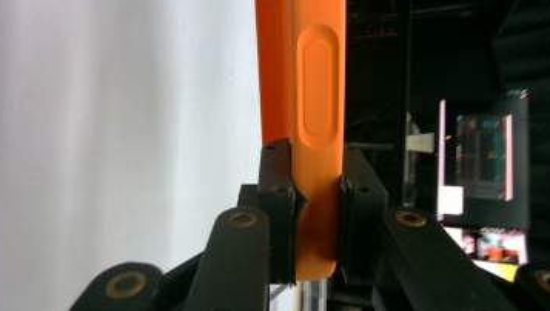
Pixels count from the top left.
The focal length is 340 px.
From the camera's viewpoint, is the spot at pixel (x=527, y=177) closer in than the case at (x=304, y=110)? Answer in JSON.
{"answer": false}
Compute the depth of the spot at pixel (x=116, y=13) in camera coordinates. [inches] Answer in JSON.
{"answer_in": 6.9}
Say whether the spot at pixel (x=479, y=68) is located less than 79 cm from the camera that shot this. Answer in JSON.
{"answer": false}
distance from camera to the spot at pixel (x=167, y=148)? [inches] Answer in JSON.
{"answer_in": 8.3}
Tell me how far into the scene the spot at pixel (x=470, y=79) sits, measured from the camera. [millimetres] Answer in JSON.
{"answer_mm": 1566}
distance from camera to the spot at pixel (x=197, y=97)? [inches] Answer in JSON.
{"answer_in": 9.5}
